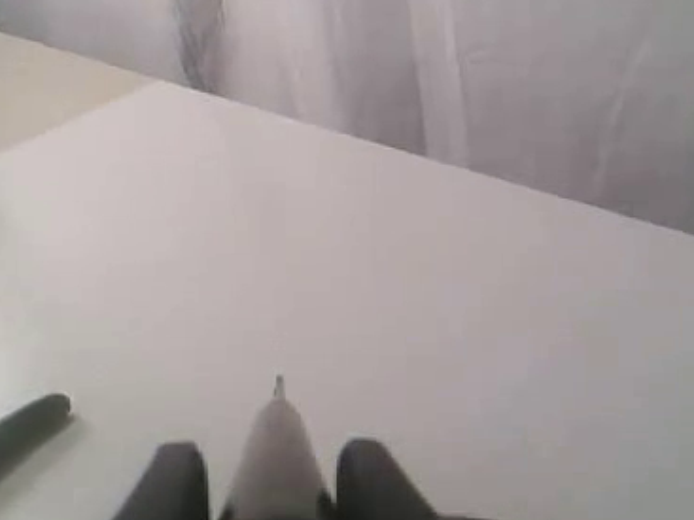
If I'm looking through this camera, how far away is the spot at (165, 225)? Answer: 91.4 cm
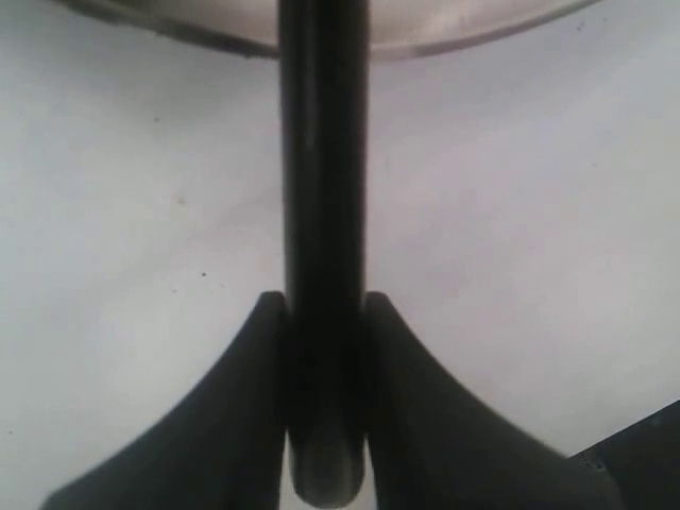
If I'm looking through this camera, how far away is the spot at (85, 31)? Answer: 10.5 cm
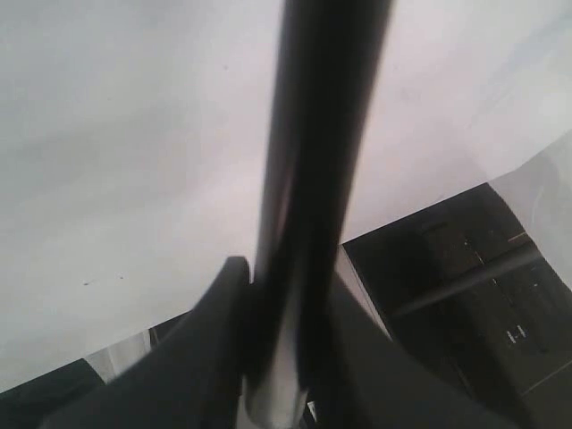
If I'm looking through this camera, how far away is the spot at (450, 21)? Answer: 17.7 cm
